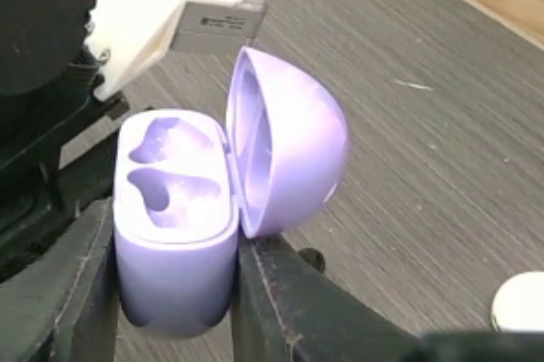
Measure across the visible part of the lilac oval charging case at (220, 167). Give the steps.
True size ≈ 4.5 cm
Edge pixels: (120, 280), (305, 73)
Size in pixels = sqrt((305 - 120)^2 + (280 - 73)^2) = 278 px
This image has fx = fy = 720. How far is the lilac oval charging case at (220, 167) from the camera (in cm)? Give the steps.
Depth = focal length * true size / size in pixels = 720 * 4.5 / 278 = 11.7 cm
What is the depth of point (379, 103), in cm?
46.5
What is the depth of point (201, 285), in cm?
11.2
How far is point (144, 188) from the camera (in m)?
0.13
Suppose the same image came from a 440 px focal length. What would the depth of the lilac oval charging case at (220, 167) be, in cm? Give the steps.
Depth = focal length * true size / size in pixels = 440 * 4.5 / 278 = 7.1 cm
